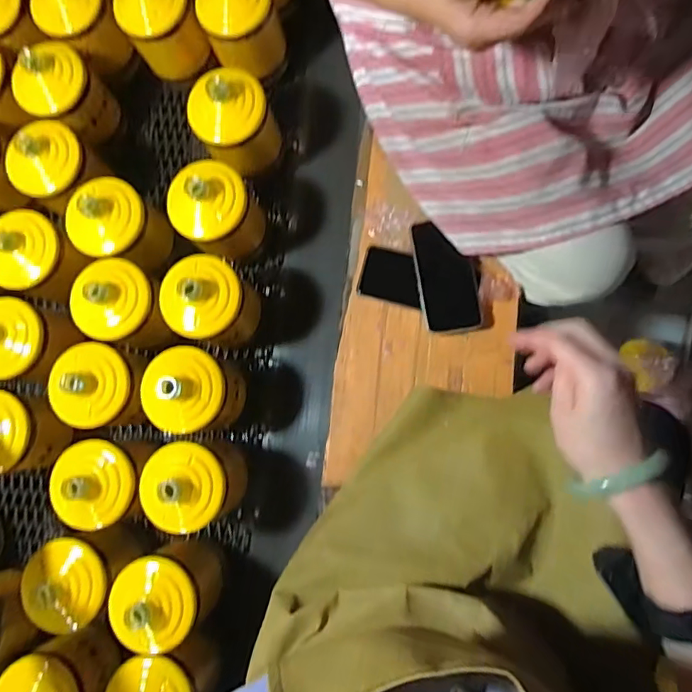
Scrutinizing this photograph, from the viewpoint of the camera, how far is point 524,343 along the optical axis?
0.422m

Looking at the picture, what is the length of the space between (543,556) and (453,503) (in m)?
0.111

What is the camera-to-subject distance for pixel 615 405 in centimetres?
36.8

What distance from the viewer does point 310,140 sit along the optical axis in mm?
772

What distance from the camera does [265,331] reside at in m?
0.739

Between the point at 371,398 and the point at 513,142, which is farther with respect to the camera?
the point at 371,398

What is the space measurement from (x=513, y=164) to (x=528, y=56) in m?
0.114

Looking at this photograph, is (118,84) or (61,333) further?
(118,84)

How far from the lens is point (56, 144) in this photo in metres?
0.649

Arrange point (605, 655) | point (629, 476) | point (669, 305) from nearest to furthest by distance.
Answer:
1. point (629, 476)
2. point (605, 655)
3. point (669, 305)

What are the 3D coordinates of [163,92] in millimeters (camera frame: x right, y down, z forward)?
(-284, -395, 796)

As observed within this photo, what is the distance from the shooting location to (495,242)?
650mm

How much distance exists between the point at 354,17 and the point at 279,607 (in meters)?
0.670

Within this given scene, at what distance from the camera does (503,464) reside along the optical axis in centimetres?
58.2

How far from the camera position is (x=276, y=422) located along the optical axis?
0.720 meters

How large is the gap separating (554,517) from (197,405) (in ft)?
1.372

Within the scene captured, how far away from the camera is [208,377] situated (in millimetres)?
584

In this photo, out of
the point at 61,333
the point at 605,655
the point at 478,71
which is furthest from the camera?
the point at 61,333

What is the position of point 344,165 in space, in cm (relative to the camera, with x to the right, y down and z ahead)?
(-0.2, -26.8, 76.0)

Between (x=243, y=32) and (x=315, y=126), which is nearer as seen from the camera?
(x=243, y=32)

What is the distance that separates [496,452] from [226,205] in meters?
0.432

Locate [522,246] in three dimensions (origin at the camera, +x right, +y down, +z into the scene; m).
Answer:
(0.218, -0.123, 0.629)

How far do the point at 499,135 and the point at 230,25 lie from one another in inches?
15.04
